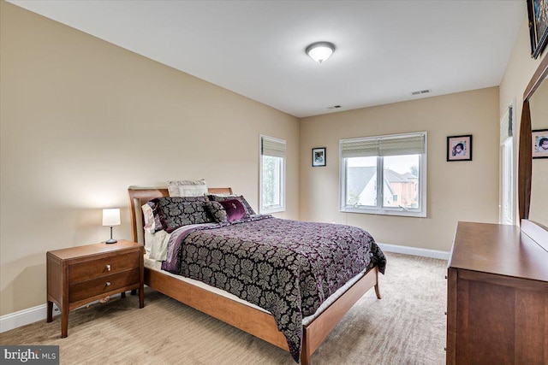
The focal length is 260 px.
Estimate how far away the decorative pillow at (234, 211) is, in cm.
329.5
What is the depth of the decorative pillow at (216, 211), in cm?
311.3
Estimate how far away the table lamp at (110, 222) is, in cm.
261.7
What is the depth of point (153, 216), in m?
2.869
